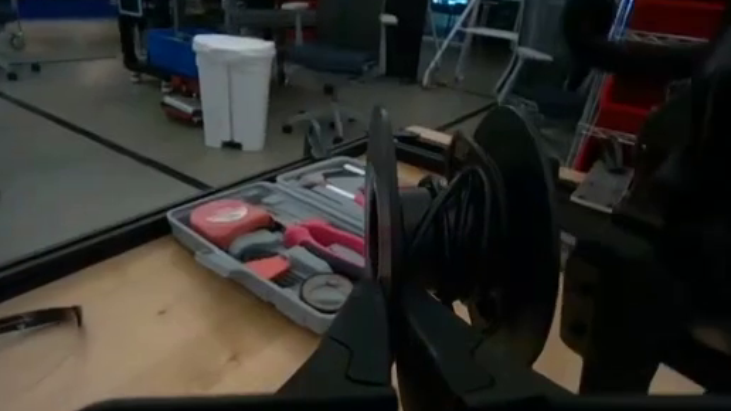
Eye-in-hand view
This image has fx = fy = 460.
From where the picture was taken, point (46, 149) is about 244.4cm away.
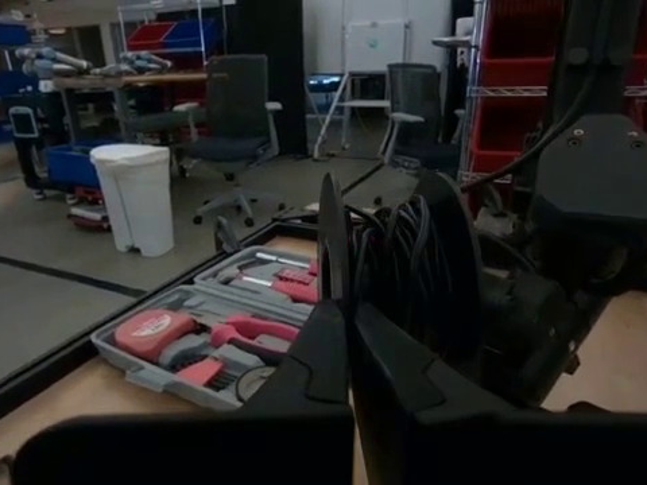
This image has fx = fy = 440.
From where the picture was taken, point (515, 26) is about 160.9cm away.
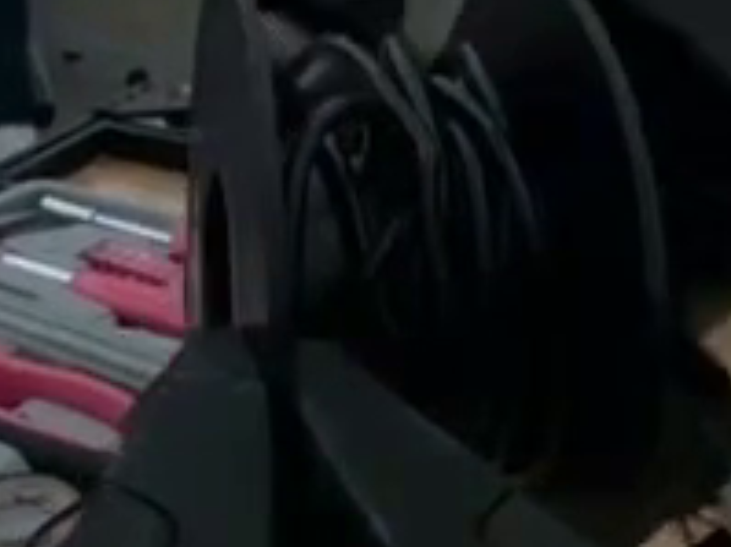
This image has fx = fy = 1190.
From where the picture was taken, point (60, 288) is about 50.8cm away.
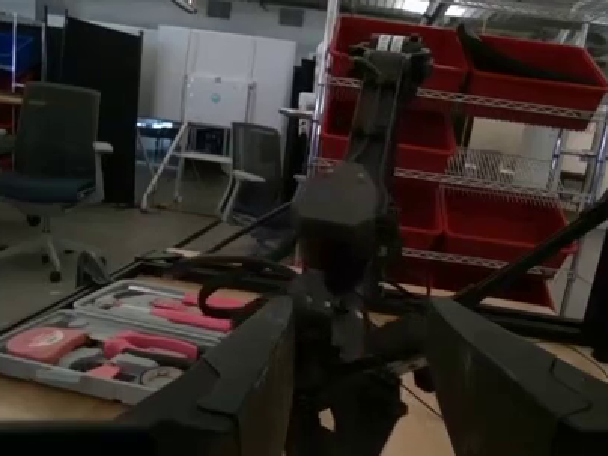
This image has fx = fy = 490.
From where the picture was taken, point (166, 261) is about 83.0cm away.
